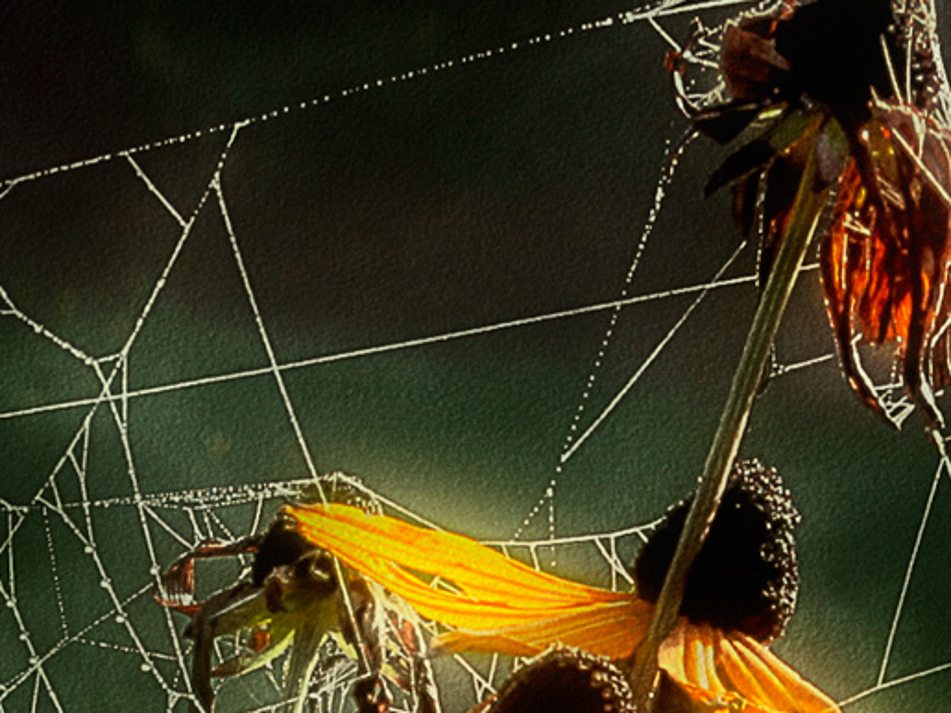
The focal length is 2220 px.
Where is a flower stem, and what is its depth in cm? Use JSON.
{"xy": [732, 431], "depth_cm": 24.1}
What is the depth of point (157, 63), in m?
0.244
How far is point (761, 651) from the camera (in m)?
0.238
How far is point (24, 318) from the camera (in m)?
0.246
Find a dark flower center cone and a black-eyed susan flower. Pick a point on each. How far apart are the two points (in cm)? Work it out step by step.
Dark flower center cone: at (734, 558), depth ≈ 24.0 cm
Black-eyed susan flower: at (700, 656), depth ≈ 23.3 cm
Gap in the image plane ≈ 1.1 cm
Depth gap = 24.0 − 23.3 = 0.7 cm
Total distance = √(gap in the image plane² + depth gap²) = √(1.1² + 0.7²) = 1.3 cm
